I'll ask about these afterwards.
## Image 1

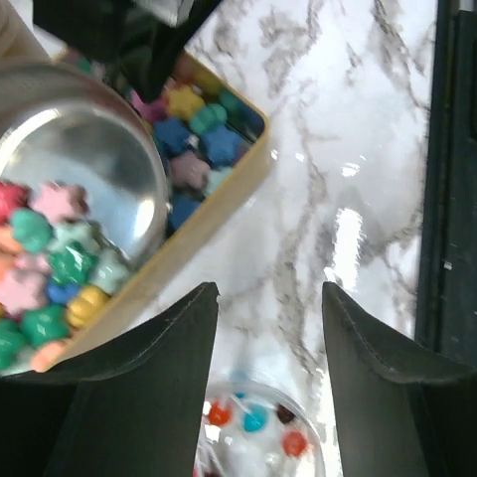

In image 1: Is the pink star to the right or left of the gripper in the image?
Left.
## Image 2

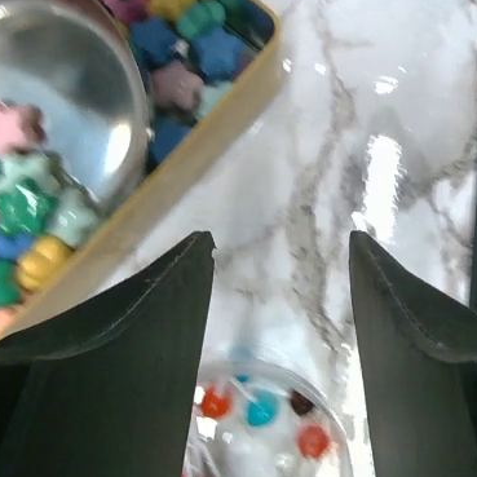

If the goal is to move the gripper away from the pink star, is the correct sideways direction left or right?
Right.
